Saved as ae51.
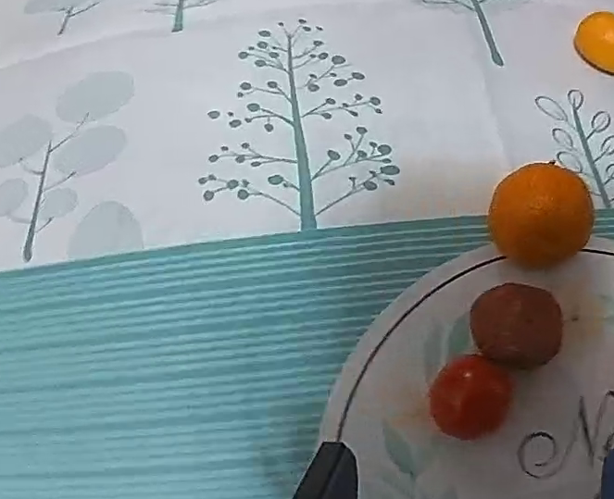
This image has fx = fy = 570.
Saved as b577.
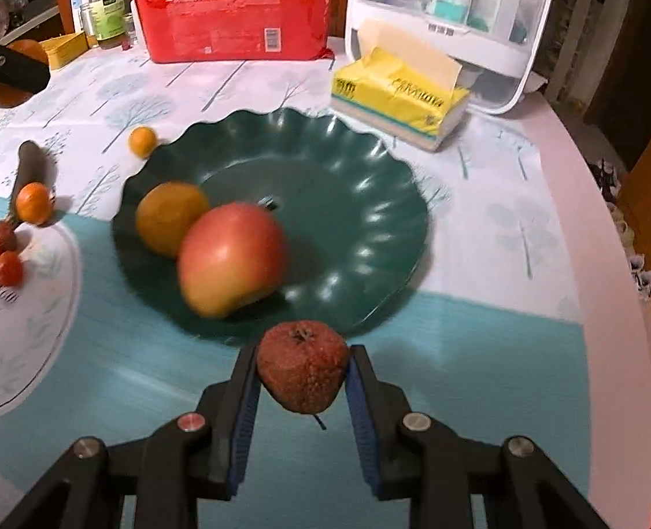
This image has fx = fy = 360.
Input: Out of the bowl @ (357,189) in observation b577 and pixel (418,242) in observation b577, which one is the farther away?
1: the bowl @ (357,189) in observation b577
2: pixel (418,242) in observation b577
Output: 1
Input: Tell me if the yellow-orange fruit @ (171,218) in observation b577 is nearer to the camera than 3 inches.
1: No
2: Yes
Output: 1
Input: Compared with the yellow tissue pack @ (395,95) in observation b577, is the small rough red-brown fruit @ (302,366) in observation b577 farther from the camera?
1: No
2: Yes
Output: 1
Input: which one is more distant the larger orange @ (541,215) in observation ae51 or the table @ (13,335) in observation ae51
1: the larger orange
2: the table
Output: 2
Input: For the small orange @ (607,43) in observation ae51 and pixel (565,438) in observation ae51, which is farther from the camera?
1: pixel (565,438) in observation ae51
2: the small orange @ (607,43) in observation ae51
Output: 2
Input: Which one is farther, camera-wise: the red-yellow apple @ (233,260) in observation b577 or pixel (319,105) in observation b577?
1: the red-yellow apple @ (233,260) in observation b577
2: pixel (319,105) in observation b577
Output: 2
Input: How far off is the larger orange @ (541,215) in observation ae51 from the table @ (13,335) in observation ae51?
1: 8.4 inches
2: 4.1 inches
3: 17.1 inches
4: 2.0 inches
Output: 1
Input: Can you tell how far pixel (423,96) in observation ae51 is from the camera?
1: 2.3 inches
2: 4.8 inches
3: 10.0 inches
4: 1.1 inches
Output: 3
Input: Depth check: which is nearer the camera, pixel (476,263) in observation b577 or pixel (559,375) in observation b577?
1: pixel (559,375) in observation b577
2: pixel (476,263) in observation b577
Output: 1
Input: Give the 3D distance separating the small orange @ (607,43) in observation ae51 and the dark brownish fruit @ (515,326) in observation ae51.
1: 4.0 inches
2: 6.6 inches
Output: 2
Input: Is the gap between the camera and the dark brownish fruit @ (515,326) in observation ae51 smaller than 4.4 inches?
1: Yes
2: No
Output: 2
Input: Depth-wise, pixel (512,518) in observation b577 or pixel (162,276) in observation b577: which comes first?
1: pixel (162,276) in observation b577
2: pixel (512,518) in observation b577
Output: 2
